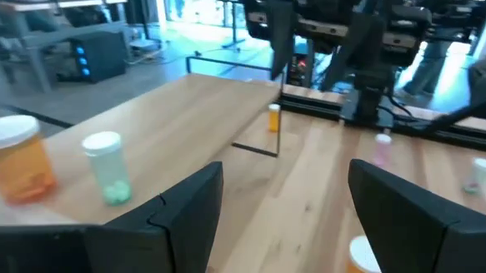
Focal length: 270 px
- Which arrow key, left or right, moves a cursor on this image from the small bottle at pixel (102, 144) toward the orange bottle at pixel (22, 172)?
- left
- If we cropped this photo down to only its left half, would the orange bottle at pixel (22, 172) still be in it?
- yes
